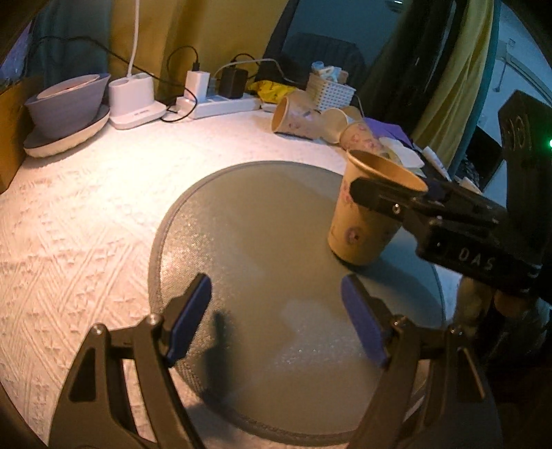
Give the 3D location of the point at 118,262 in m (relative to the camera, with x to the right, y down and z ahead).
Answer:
(-0.119, 0.030, 0.125)

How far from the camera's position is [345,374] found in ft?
0.37

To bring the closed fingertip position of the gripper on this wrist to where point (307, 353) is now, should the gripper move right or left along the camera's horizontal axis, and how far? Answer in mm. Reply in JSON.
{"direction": "right", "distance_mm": 22}

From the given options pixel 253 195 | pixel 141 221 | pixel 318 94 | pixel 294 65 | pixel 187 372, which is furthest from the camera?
pixel 294 65

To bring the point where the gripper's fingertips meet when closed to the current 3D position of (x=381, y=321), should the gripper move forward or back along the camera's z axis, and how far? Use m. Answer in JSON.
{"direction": "back", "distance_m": 0.059}

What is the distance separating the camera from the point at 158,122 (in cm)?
29.1

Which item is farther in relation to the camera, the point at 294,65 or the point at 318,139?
the point at 294,65

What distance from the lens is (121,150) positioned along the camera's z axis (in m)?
0.22

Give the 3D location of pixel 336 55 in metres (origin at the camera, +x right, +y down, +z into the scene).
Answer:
(0.217, -0.595, 0.551)

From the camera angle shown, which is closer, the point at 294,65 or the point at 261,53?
the point at 261,53

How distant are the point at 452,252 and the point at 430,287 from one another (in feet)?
0.55

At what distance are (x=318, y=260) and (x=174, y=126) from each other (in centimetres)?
30.2

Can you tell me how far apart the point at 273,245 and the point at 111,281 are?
13.5 cm

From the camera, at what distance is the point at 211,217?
18.2 cm

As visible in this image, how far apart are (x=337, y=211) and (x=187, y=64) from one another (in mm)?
393

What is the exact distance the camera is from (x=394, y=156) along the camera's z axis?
333 millimetres

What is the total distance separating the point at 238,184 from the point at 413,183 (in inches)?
6.85

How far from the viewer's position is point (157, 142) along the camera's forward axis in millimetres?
249

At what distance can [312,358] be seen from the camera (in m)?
0.12

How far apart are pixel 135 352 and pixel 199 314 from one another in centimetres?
4.2

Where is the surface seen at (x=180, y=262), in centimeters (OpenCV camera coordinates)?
(-7.0, 2.9, 14.3)

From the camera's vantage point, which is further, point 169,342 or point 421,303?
point 421,303

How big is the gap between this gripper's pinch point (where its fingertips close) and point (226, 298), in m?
0.04

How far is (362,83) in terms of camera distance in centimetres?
76.9

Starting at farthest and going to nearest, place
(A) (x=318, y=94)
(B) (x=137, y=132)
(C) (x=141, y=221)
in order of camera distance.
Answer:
(A) (x=318, y=94) → (B) (x=137, y=132) → (C) (x=141, y=221)

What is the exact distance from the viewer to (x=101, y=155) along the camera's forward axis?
196 mm

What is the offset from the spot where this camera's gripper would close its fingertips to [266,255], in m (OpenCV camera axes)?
(-0.007, -0.009, 0.039)
